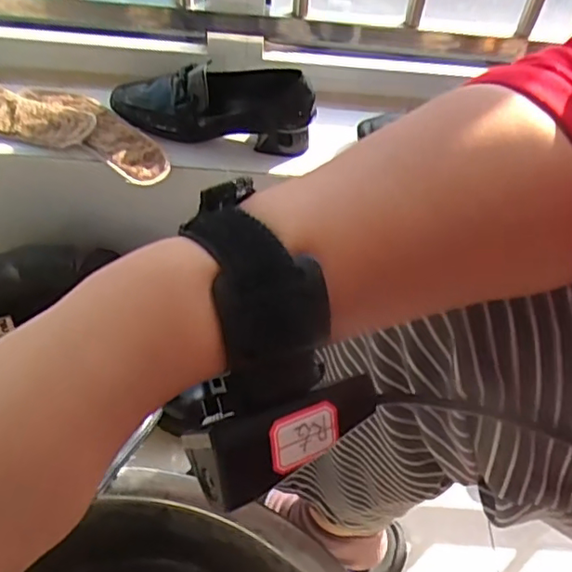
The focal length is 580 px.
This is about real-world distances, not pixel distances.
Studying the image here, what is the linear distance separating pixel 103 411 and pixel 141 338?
0.023m

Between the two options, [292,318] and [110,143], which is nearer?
[292,318]

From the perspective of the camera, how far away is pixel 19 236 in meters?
0.809

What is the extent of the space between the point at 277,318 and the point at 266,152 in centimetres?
57.7

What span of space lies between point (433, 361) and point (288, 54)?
59.7 centimetres

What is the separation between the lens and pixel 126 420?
0.554 ft

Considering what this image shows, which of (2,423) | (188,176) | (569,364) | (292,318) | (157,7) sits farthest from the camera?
(188,176)

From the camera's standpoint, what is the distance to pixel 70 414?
161 mm

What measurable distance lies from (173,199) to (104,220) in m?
0.111

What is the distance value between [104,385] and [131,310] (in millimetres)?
22

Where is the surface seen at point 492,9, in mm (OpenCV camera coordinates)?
(289, -386, 809)

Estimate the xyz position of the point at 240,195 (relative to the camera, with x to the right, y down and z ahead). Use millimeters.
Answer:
(-16, -32, 205)

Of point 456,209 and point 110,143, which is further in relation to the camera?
point 110,143

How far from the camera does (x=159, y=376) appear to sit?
0.169 metres

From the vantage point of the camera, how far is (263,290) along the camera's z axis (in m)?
0.176

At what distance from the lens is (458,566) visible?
0.670 metres

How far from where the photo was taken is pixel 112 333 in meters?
0.165

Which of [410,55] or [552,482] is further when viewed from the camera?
[410,55]

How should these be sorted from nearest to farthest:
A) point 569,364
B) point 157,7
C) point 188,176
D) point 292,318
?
1. point 292,318
2. point 569,364
3. point 157,7
4. point 188,176

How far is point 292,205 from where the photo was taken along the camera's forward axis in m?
0.193

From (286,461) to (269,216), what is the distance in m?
0.085

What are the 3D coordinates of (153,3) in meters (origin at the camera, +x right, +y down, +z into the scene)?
(-0.147, -0.314, 0.643)

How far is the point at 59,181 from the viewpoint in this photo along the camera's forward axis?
735 millimetres
